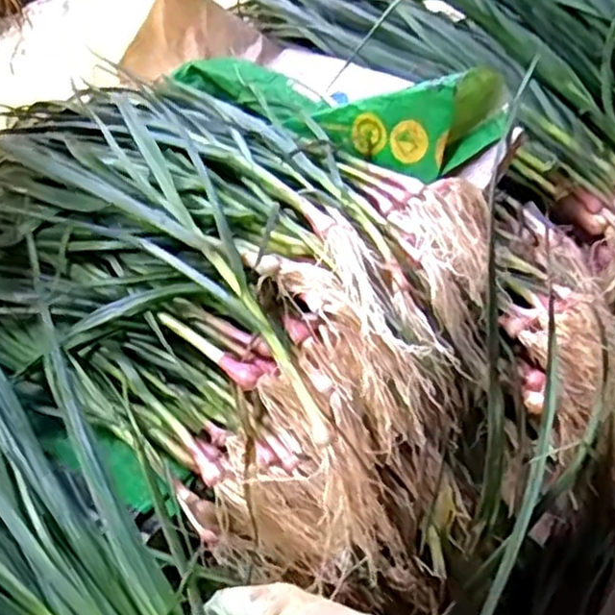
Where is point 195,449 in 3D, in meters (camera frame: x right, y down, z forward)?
(-0.079, 0.100, 0.508)

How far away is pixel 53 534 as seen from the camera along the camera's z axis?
1.413 ft

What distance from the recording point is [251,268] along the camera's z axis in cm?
51.1

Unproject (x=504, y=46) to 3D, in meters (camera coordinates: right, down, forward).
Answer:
(0.189, -0.250, 0.725)

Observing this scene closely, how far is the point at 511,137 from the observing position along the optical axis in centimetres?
59.2

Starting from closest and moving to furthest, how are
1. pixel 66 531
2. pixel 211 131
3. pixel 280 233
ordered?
pixel 66 531 → pixel 280 233 → pixel 211 131

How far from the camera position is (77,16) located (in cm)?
82.5

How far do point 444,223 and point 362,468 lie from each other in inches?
7.96

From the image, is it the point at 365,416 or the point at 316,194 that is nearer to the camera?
the point at 365,416

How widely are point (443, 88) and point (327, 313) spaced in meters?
0.219

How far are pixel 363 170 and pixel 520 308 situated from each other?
0.553ft

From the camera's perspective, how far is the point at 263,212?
540mm

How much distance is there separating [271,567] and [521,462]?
0.191 m

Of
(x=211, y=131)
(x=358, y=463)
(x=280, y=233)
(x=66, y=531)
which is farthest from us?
(x=211, y=131)

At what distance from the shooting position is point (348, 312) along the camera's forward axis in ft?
1.604

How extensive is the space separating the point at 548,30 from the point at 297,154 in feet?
1.089

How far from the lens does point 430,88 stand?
593 millimetres

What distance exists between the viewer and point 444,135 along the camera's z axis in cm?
60.0

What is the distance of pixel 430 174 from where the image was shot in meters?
0.616

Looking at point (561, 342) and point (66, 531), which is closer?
point (66, 531)

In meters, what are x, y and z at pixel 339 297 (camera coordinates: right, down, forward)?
(0.022, -0.006, 0.492)

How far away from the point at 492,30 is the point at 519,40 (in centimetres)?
4.2
